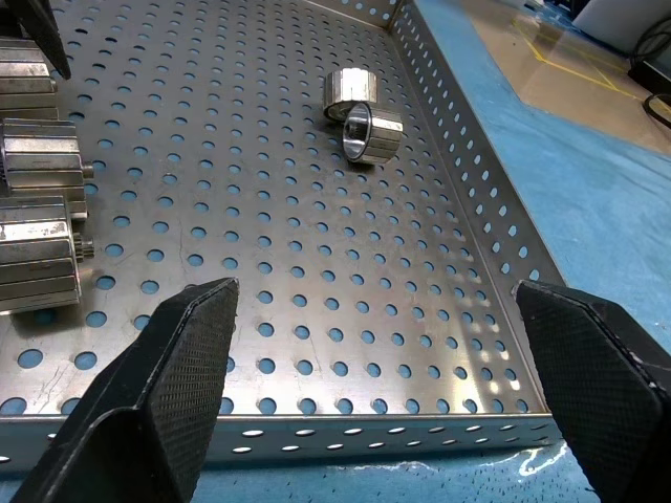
* **true distance point column 47, row 181 to point column 575, row 365:** 16 centimeters
* **depth of point column 47, row 181:** 14 centimeters
* **point column 603, row 287 z-depth:** 24 centimeters
* **sensor-to-point column 178, row 299 distance:** 8 centimeters
* **lens-to-point column 576, row 297 distance:** 8 centimeters
* **point column 615, row 462 distance to camera:** 7 centimeters
* **point column 23, row 235 camera range:** 12 centimeters
* **point column 575, row 365 distance from lens:** 8 centimeters
